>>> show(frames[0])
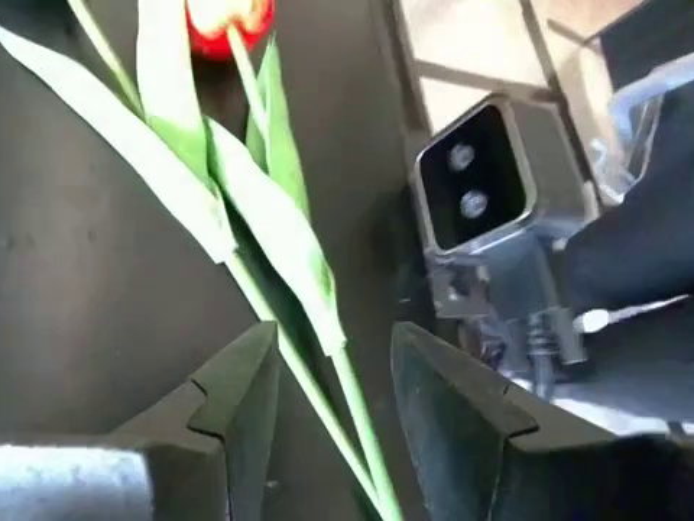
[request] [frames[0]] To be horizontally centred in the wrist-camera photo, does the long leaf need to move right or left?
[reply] right
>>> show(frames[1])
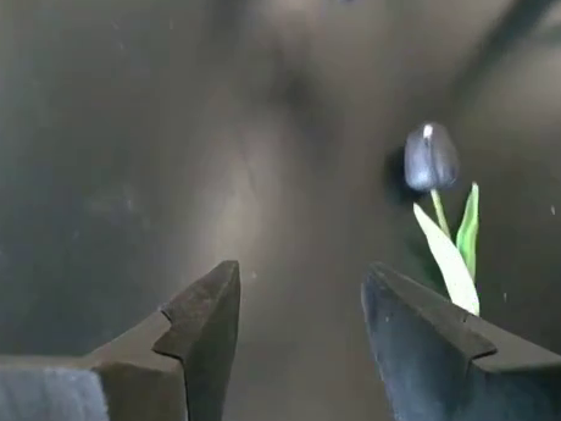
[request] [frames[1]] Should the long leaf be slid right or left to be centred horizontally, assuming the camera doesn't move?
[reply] left
